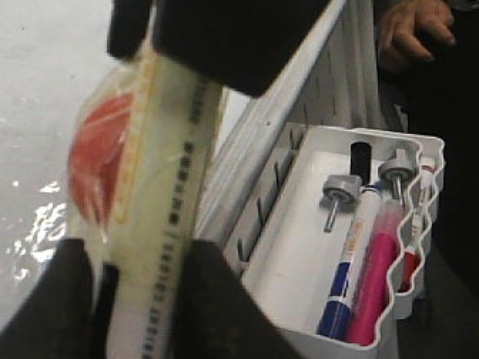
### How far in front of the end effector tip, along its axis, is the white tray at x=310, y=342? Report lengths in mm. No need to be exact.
approximately 229 mm

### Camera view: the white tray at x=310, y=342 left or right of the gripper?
right

